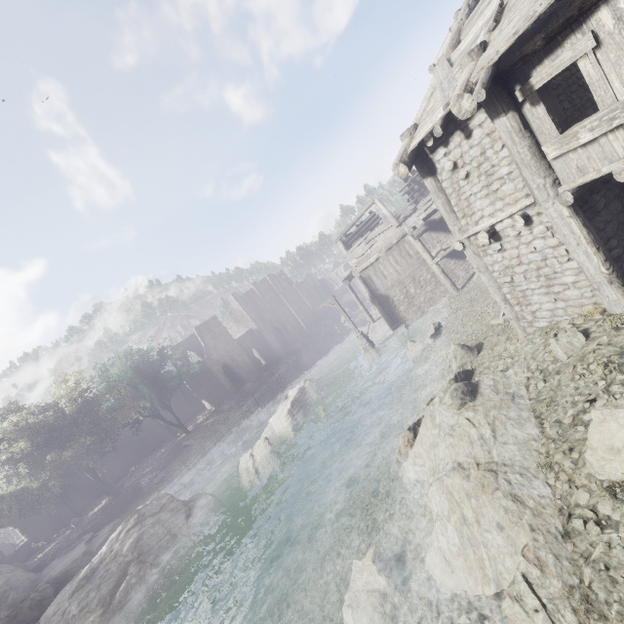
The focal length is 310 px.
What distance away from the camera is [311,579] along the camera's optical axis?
8.70 metres

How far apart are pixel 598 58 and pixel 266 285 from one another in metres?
50.2

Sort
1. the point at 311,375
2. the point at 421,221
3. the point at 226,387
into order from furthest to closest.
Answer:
the point at 226,387, the point at 311,375, the point at 421,221

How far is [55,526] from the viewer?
108ft

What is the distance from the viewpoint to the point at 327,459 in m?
14.8

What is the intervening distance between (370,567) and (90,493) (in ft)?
139

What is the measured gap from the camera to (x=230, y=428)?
31.2 meters

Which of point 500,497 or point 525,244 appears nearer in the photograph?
point 500,497

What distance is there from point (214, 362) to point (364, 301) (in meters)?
26.5

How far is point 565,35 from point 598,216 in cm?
360

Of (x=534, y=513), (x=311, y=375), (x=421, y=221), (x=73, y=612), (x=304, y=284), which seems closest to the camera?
(x=534, y=513)

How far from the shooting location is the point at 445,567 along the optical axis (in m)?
5.91

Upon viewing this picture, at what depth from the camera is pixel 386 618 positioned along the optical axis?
616 centimetres

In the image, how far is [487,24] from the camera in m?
6.49

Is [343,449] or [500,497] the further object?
[343,449]

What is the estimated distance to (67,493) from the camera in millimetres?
34625

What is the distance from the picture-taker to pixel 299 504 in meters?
13.1

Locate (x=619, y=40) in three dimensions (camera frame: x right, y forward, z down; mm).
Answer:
(4729, 4797, -4175)

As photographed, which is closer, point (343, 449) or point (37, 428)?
point (343, 449)

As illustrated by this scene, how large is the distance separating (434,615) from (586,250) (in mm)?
7756

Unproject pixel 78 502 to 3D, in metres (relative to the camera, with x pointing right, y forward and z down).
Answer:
(-26.10, 34.88, 21.31)

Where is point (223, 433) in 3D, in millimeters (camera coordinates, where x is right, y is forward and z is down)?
(-8705, 30781, 11976)

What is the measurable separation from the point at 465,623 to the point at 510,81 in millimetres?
9861
